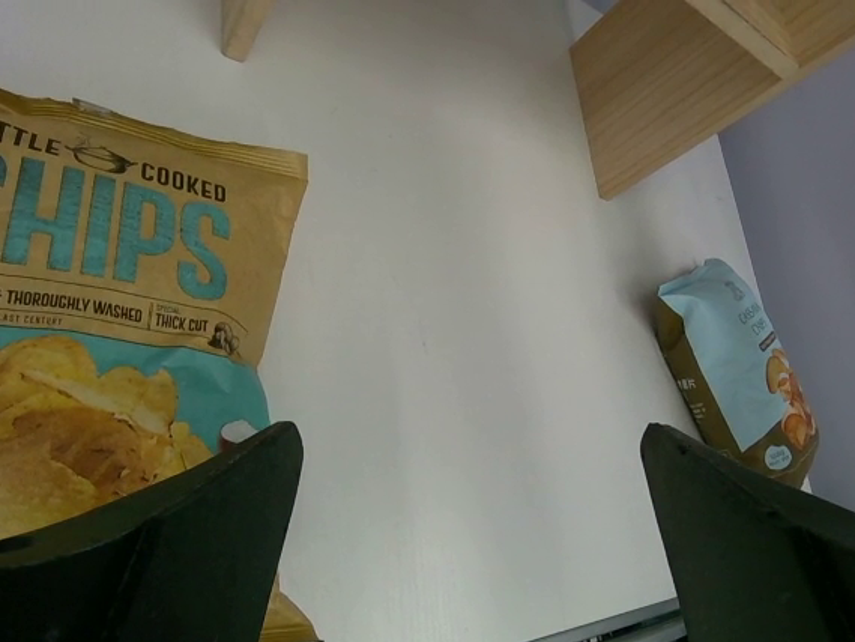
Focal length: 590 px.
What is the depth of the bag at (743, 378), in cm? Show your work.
True size ≈ 11.2 cm
Edges: (687, 405), (786, 358)
Apparent size = √((786 - 687)² + (405 - 358)²) = 110 px
Distance from the camera = focal length × true size / apparent size = 590 × 11.2 / 110 = 60.1 cm
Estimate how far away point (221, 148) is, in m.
0.31
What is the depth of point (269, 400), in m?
0.34
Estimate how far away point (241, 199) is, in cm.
30.2
